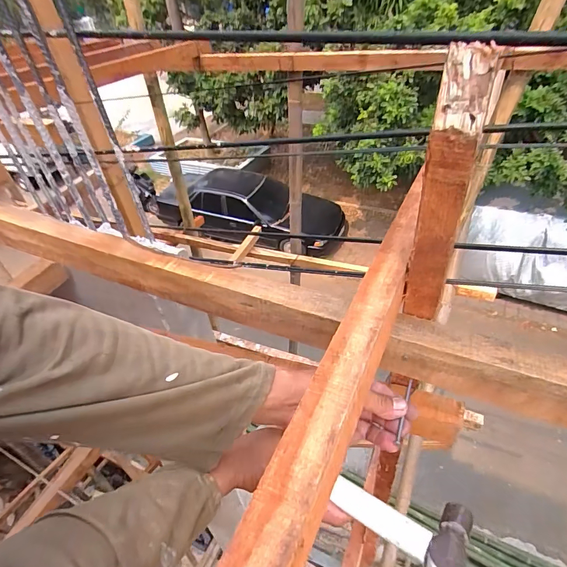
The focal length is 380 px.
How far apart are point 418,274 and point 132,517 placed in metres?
0.34

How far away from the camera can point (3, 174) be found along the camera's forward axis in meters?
0.65

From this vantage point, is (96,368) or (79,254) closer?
(96,368)

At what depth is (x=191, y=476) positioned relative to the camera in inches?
13.62

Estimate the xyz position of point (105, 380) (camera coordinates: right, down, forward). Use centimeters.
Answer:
(-13.2, 7.1, 27.8)

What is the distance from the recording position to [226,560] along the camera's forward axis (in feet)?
0.68

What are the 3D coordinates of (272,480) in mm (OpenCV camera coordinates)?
(-7, 123, 235)

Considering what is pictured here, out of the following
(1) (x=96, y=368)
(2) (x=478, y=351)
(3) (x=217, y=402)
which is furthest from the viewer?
(2) (x=478, y=351)

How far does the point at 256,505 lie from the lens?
8.90 inches

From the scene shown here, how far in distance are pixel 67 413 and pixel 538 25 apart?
1.76 metres

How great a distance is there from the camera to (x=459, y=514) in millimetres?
345

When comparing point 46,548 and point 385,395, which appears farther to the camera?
point 385,395

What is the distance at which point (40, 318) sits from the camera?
0.880 feet

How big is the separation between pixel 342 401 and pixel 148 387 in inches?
5.89

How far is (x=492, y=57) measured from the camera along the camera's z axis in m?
0.28

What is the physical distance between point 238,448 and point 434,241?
278mm

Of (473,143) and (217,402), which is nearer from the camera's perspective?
(473,143)

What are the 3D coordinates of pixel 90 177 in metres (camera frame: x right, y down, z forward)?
(-0.399, -0.219, 0.778)

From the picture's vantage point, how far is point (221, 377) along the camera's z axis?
322 millimetres

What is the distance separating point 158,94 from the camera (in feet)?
7.49

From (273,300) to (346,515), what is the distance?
22.9 centimetres

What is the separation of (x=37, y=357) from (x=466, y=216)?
1.87m

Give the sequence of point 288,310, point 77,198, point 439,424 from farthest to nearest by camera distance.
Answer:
point 77,198, point 439,424, point 288,310
